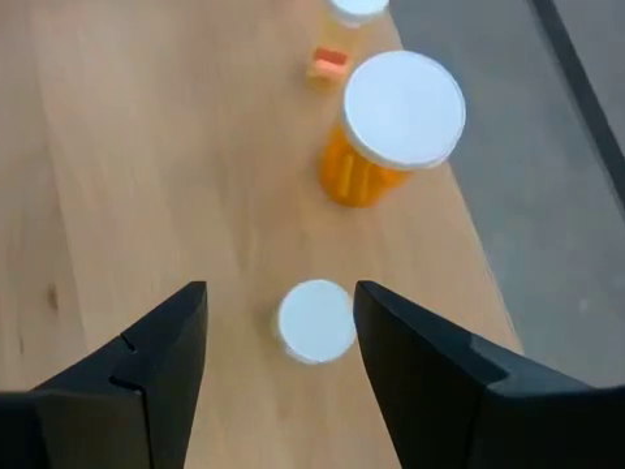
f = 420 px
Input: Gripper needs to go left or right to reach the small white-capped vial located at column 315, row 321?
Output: right
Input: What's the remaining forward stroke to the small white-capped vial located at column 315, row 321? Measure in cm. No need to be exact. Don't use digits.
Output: six centimetres
